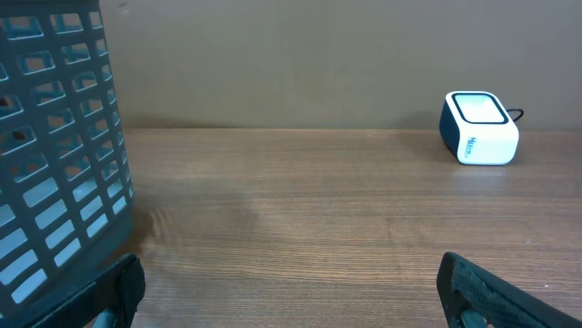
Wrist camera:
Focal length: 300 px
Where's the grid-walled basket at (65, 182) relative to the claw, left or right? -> The grid-walled basket at (65, 182)? left.
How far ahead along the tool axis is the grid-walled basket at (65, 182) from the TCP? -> Still 145 millimetres.
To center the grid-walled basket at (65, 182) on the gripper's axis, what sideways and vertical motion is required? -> You'd move 191 millimetres to the left and 51 millimetres down.
